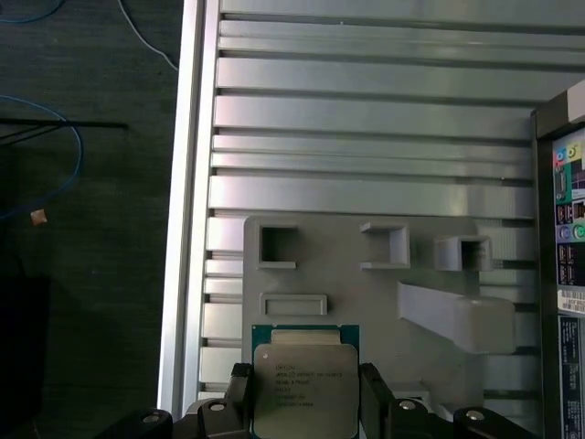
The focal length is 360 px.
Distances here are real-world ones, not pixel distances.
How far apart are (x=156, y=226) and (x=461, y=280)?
1.025 meters

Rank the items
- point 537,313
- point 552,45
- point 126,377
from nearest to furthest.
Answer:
1. point 537,313
2. point 552,45
3. point 126,377

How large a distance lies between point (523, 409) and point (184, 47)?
1.549 ft

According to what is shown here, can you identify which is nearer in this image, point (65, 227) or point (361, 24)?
point (361, 24)

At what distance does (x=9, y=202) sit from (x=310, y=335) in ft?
4.527

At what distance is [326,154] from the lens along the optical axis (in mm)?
348

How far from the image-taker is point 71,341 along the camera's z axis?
1127 mm

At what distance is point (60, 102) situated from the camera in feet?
3.947

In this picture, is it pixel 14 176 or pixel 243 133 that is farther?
pixel 14 176

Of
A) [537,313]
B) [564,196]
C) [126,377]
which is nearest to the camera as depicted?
[564,196]

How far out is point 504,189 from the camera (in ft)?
1.137

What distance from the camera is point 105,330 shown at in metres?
1.133

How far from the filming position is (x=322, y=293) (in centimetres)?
32.9

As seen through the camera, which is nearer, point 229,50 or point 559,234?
point 559,234

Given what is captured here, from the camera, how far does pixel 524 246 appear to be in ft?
1.124

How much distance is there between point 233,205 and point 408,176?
0.169 m

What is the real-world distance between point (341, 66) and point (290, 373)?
1.006 feet

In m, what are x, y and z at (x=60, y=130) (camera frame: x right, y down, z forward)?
(-0.775, -0.313, 1.193)

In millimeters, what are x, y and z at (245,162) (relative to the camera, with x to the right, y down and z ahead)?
(-46, -59, 346)

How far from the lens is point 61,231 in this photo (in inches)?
45.69

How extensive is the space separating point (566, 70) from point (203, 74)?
361 millimetres

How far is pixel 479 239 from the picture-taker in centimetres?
29.8

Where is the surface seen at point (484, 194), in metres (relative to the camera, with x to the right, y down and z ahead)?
(0.185, -0.029, 0.346)
